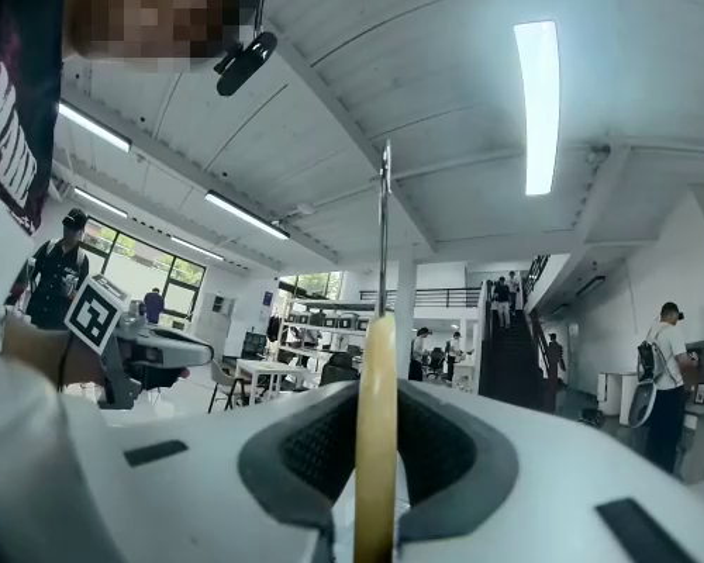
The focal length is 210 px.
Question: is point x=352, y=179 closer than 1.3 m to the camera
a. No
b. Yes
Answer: a

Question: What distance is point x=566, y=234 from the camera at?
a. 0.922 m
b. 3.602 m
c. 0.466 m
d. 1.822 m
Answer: d

